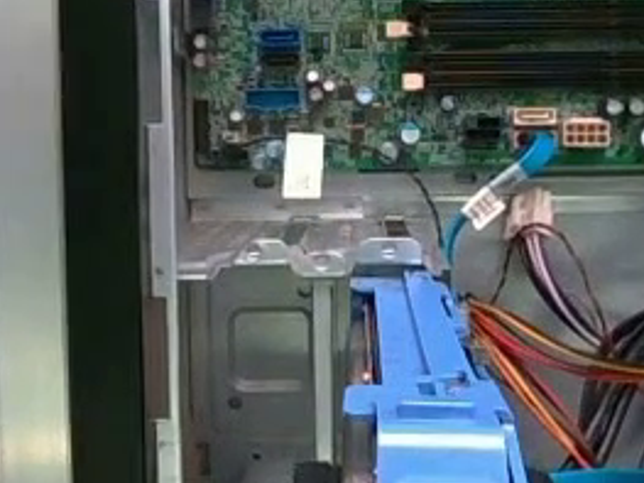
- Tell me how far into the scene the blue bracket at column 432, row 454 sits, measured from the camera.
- Roughly 0.123 metres
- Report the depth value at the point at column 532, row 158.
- Roughly 0.345 metres
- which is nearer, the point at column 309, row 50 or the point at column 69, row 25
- The point at column 69, row 25
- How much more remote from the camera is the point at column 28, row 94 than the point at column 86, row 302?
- Roughly 0.171 metres
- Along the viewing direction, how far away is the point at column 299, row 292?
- Roughly 0.419 metres
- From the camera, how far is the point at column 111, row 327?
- Roughly 0.249 metres
